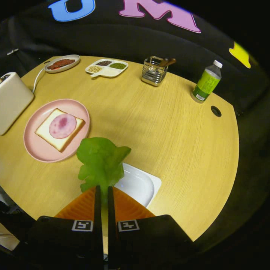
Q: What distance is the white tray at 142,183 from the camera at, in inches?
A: 9.8 in
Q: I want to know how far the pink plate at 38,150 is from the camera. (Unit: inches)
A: 9.6 in
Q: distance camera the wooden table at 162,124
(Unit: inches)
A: 13.5 in
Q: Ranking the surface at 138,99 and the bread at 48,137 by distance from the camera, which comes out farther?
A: The surface at 138,99
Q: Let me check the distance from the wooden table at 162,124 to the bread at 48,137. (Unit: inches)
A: 12.1 in
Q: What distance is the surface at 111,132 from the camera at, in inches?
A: 12.3 in
